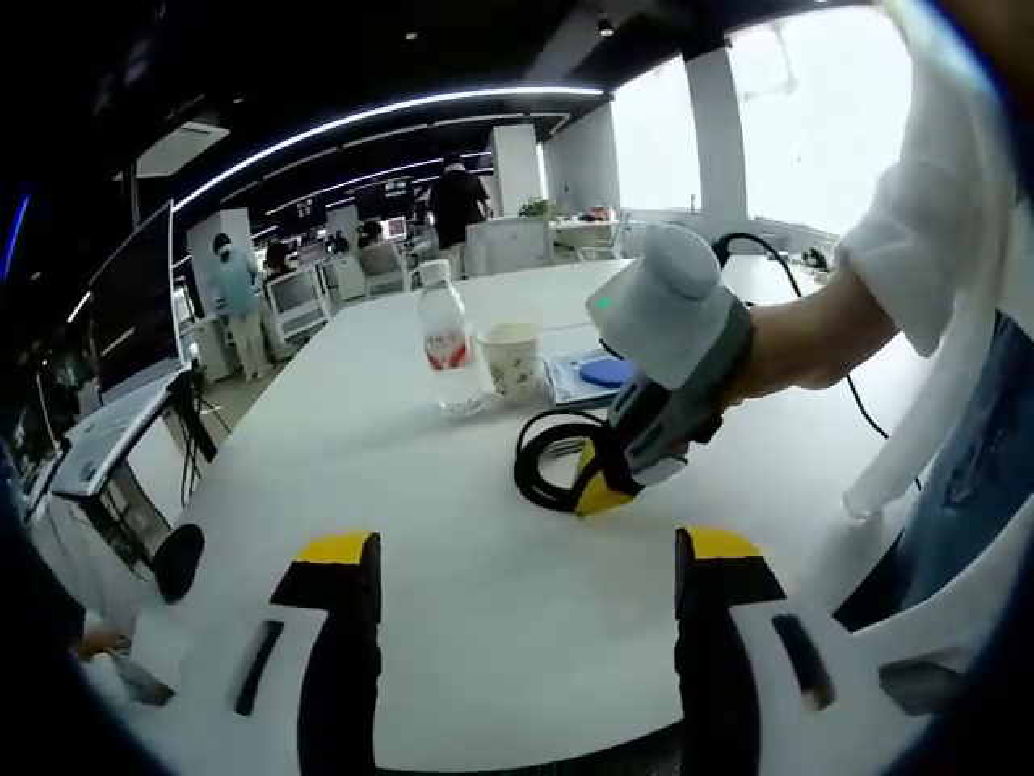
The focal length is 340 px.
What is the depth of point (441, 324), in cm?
33.9
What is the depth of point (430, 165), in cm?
511.7
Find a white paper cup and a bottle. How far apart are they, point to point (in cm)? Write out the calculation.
White paper cup: pixel (508, 346), depth ≈ 36.0 cm
Bottle: pixel (443, 314), depth ≈ 33.8 cm
Gap across the image ≈ 7.3 cm
Depth gap = 36.0 - 33.8 = 2.2 cm
Total distance = √(gap across the image² + depth gap²) = √(7.3² + 2.2²) = 7.6 cm
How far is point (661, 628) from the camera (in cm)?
15.9
